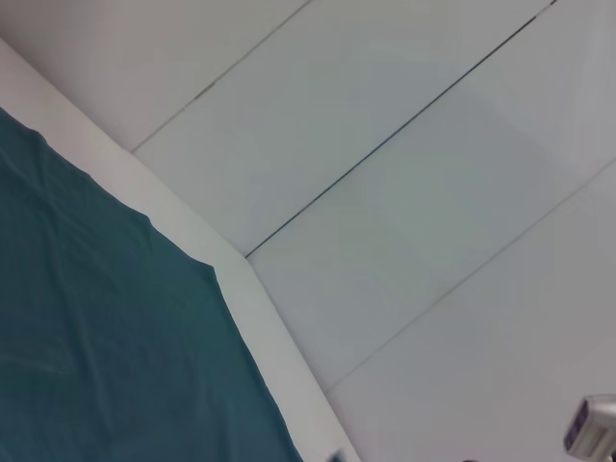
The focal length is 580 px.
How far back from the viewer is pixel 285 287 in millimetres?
1216

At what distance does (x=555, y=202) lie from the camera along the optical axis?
3.293 ft

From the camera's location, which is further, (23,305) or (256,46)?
(256,46)

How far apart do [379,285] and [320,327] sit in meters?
0.142

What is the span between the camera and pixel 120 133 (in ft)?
3.298

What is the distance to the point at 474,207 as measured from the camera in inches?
42.32

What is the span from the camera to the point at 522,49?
116.6 cm

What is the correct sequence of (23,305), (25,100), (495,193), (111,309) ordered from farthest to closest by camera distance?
(495,193) → (25,100) → (111,309) → (23,305)

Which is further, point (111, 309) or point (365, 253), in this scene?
point (365, 253)

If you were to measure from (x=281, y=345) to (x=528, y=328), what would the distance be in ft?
1.329

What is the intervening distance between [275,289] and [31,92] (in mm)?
618

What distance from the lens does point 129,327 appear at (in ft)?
1.744

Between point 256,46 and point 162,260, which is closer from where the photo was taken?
point 162,260

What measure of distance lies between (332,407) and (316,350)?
0.379ft

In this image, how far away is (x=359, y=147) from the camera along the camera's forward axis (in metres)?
1.255

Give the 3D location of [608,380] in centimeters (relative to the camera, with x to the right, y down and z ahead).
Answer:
(43.6, 20.7, 84.2)

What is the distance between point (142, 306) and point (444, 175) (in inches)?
28.44

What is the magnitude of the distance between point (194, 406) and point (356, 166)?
82.2cm

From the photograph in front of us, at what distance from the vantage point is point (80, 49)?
896 mm

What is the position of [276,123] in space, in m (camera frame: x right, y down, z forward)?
(-0.048, -0.214, 1.126)

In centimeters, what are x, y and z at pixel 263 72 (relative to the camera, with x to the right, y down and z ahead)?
(-6.8, -28.9, 104.6)

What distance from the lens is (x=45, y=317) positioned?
1.393 ft

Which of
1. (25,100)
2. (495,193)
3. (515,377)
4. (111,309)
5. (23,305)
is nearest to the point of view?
(23,305)
